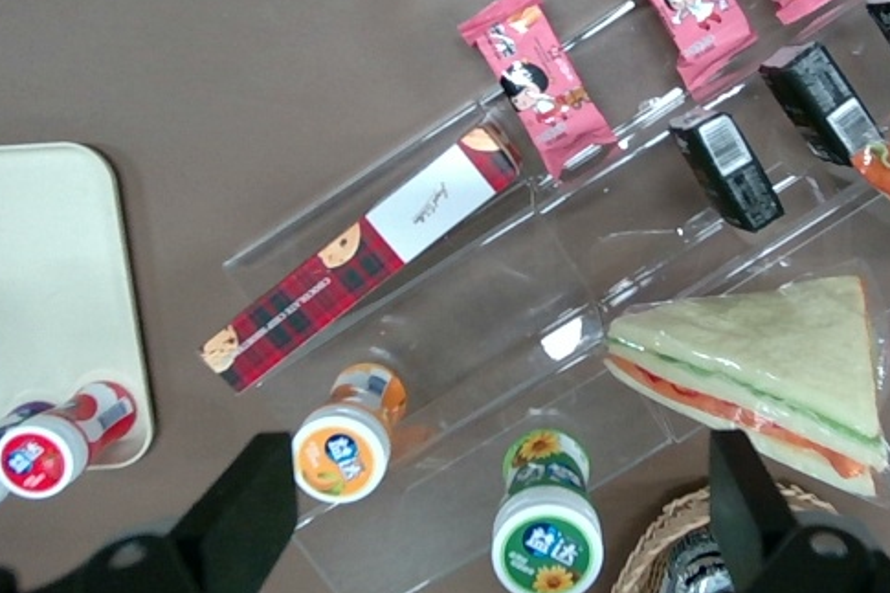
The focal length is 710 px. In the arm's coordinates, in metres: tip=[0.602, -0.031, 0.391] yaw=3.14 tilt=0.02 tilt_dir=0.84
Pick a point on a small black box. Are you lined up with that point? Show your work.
Small black box: pixel (711, 138)
Going straight down, the gripper lands at: (549, 191)
Error right in the image ≈ 0.096 m
Error up in the image ≈ 0.046 m
Image right, in the arm's axes = (cos(yaw), sin(yaw)) = (cos(3.14), sin(3.14)) = (-1.000, 0.002)
Image up, in the arm's axes = (-sin(yaw), cos(yaw)) = (-0.002, -1.000)
Move = error right * image right + error up * image up = 0.096 * (-1.000, 0.002) + 0.046 * (-0.002, -1.000) = (-0.096, -0.046) m
Goal = tip + move = (0.602, -0.031) + (-0.096, -0.046) = (0.506, -0.077) m
Distance to move = sqrt((-0.096)^2 + (-0.046)^2) = 0.106 m
Lined up (within 0.02 m)? 0.106 >= 0.02, so no
